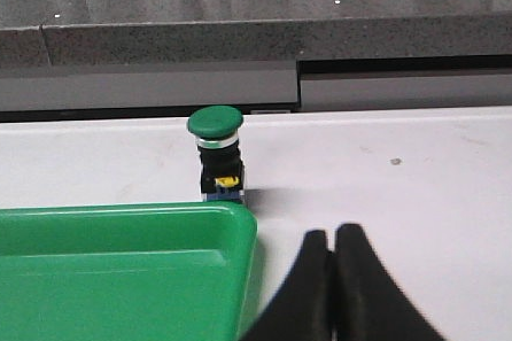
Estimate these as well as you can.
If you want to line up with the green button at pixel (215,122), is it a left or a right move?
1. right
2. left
2
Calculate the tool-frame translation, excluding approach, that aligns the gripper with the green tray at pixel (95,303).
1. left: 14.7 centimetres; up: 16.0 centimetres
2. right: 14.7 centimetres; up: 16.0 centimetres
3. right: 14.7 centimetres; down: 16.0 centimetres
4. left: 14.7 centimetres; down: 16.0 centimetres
4
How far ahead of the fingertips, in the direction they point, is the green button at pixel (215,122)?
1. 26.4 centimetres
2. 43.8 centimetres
1
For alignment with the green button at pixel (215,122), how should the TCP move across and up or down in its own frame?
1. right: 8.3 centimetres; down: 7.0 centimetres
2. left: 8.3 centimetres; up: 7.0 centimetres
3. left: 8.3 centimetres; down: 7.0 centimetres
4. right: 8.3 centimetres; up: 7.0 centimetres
3
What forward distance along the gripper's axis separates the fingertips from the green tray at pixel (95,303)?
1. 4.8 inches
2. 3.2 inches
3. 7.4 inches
3
